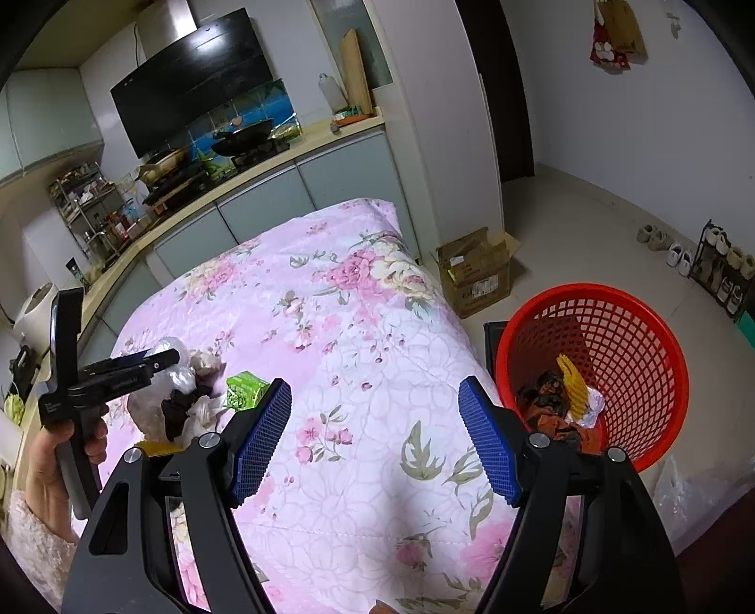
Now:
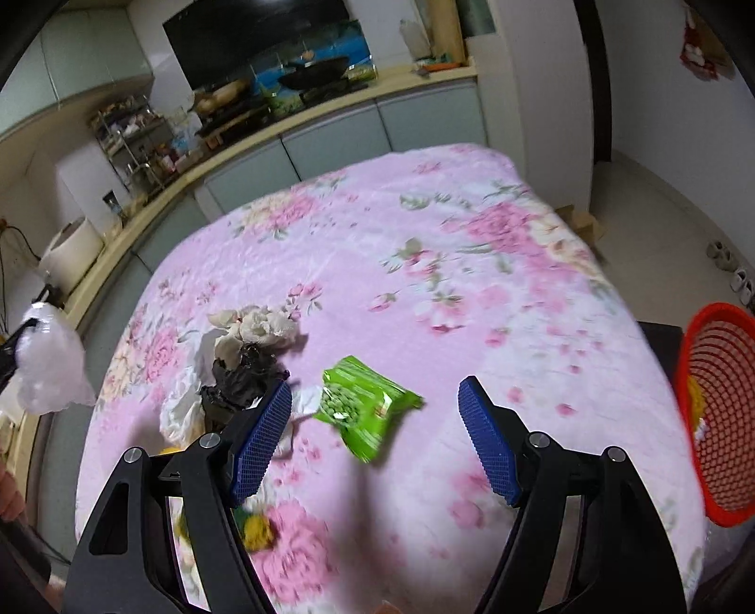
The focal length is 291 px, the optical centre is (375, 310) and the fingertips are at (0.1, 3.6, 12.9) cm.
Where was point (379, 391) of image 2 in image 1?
[254, 385]
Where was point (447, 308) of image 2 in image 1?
[304, 334]
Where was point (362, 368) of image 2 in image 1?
[250, 375]
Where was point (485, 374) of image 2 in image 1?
[320, 371]
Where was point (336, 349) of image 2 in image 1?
[241, 369]
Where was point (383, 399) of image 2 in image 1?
[256, 389]
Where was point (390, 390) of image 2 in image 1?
[260, 384]
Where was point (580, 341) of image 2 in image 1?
[386, 341]
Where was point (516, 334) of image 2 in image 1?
[342, 343]
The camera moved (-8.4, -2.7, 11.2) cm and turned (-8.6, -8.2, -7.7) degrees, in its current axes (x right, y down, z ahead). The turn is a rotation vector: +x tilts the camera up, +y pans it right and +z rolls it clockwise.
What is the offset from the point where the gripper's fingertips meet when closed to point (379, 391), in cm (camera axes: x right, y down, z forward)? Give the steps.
Match in image 1: (254, 385)
Lens distortion: too large to triangulate
Estimated depth: about 15.7 cm
Right of the camera = (x - centre x) * depth / focal length = (379 - 375) * 15.7 / 291 = 0.2 cm
Down from the camera = (y - centre y) * depth / focal length = (391 - 310) * 15.7 / 291 = 4.4 cm
From the fingertips = (right, down, depth) - fingertips = (0.2, 4.4, 15.7) - (0.1, 3.6, 12.9) = (0.1, 0.8, 2.8) cm
Would closing now pinch that exact spot? no
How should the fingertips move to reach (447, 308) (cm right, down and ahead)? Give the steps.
Match in image 1: (304, 334)
Lens distortion: small
Corrected for the turn = (304, 334) rotated by (8.6, 8.2, 7.7) degrees = (347, 283)
Disparity in x = 347 - 447 = -100 px
Pixels from centre = 347 - 375 = -28 px
Depth = (focal length * move right - pixels from centre * move ahead) / disparity = (291 * (-8.4) - (-28) * 11.2) / (-100) = (-2444.4 - (-313.6)) / (-100) = -2130.8 / (-100) = 21.3 cm
Right of the camera = (x - centre x) * depth / focal length = (447 - 375) * 21.3 / 291 = 5.3 cm
Down from the camera = (y - centre y) * depth / focal length = (308 - 310) * 21.3 / 291 = -0.1 cm
From the fingertips = (right, down, depth) - fingertips = (5.3, -0.1, 21.3) - (0.1, 3.6, 12.9) = (5.2, -3.7, 8.4) cm
Would closing now pinch that exact spot? no
